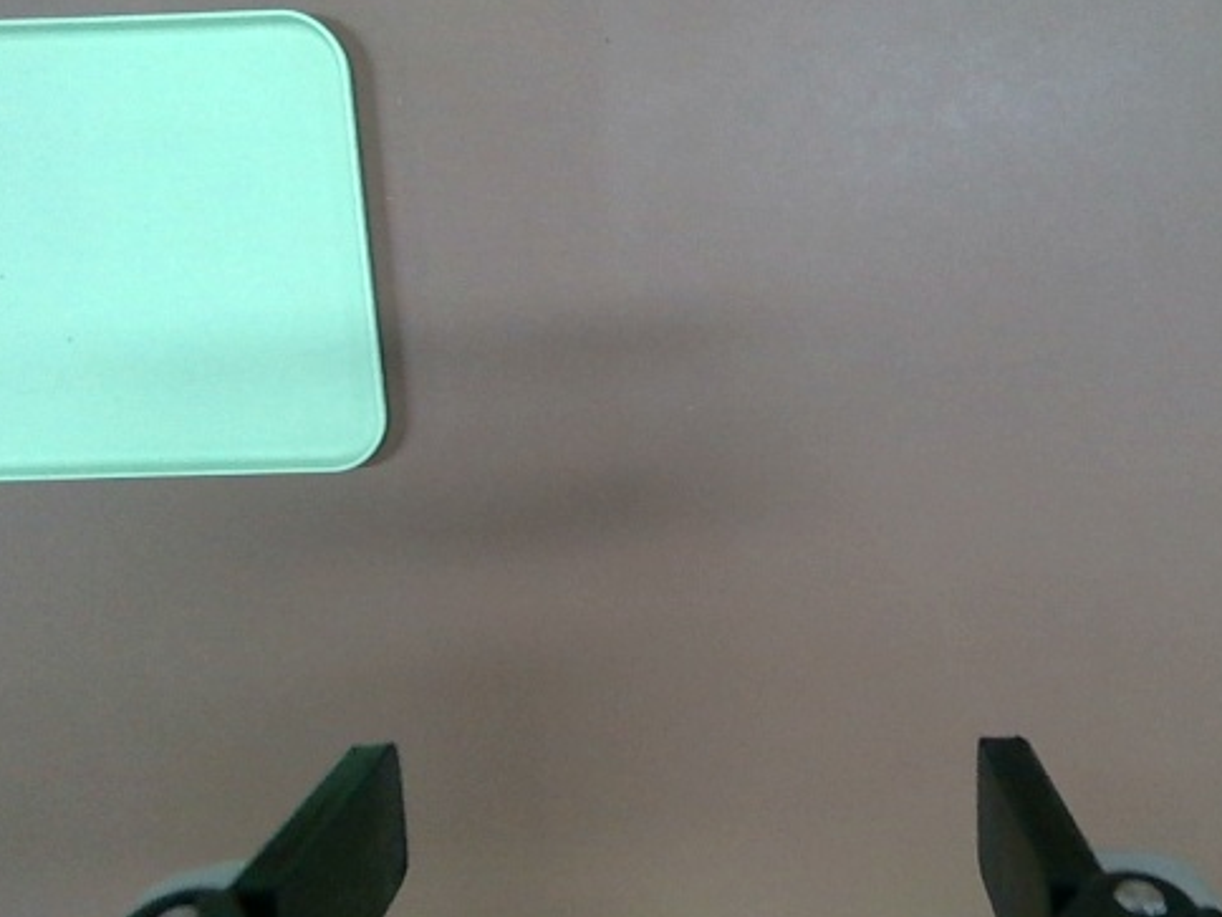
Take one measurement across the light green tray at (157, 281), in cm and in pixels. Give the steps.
True span ≈ 26.7 cm
Opposite edges: (151, 19), (164, 474)
Span in pixels = √((164 - 151)² + (474 - 19)²) = 455 px
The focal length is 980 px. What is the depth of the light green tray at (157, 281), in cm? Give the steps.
Distance = focal length × true span / span in pixels = 980 × 26.7 / 455 = 57.5 cm
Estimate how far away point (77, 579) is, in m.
0.619
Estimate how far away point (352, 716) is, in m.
0.636
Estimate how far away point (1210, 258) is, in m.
0.565
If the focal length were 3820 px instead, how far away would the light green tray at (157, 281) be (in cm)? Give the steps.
Distance = focal length × true span / span in pixels = 3820 × 26.7 / 455 = 224.2 cm
